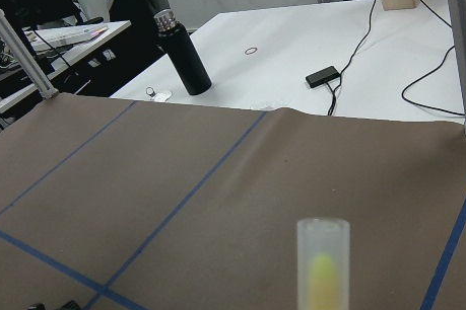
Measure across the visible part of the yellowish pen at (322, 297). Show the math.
Physical span: about 1.6 cm
Endpoints: (297, 297), (348, 297)
Span in the image = 348 - 297 = 51 px
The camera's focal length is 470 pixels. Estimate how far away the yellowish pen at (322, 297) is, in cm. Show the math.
Distance = focal length * physical span / span in the image = 470 * 1.6 / 51 = 14.7 cm
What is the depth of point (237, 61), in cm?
136.1
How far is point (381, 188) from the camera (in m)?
0.598
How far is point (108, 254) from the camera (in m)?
0.680
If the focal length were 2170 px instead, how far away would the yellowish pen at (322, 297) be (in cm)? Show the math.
Distance = focal length * physical span / span in the image = 2170 * 1.6 / 51 = 68.1 cm
